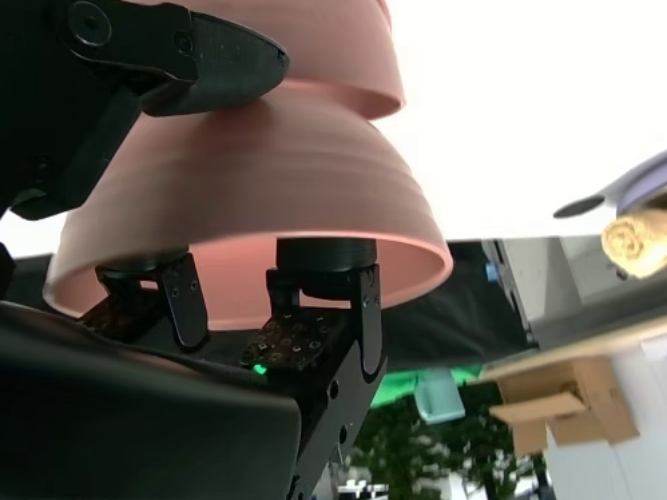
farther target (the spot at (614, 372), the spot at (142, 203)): The spot at (614, 372)
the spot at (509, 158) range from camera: 46.6 cm
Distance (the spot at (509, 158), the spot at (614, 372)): 187.5 cm
